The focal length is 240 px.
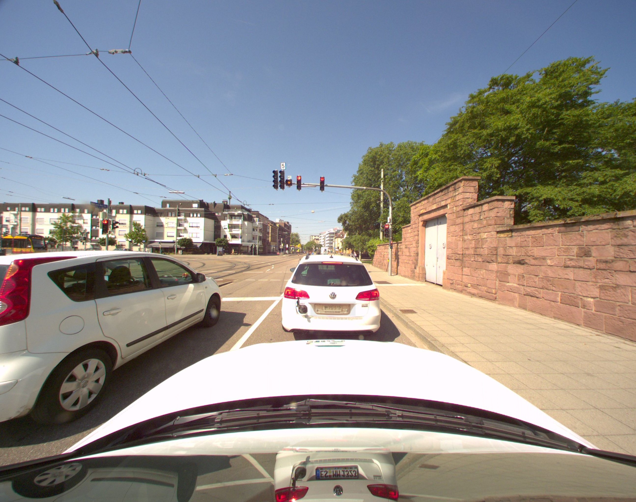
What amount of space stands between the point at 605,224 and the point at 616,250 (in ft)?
1.51

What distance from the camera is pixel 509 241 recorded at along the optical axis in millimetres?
5977

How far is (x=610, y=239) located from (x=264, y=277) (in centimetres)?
1262

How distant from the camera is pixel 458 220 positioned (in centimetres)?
812

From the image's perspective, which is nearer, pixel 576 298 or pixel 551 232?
pixel 576 298

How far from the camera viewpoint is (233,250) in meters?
66.4

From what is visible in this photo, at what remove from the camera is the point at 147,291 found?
122 inches

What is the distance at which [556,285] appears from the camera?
4775 mm

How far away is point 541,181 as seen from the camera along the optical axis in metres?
13.4

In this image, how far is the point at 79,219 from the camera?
203ft

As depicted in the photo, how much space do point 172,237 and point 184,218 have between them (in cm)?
591

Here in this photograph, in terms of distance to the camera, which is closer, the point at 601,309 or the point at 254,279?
the point at 601,309

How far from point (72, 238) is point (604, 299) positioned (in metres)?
80.3

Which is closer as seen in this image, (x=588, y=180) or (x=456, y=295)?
(x=456, y=295)

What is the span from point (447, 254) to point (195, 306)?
8.31m

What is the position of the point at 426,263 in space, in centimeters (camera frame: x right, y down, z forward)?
(495, 64, 1131)

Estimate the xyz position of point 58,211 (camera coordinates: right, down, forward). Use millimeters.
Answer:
(-68271, -9684, 61431)

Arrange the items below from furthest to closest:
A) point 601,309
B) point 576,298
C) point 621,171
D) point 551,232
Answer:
point 621,171 → point 551,232 → point 576,298 → point 601,309

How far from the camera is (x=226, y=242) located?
6606 cm

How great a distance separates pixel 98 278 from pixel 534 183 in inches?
644

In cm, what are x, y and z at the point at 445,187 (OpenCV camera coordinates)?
(466, -232, 900)

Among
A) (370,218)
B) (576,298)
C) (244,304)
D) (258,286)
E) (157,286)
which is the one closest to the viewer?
(157,286)

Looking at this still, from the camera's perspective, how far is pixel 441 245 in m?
9.95
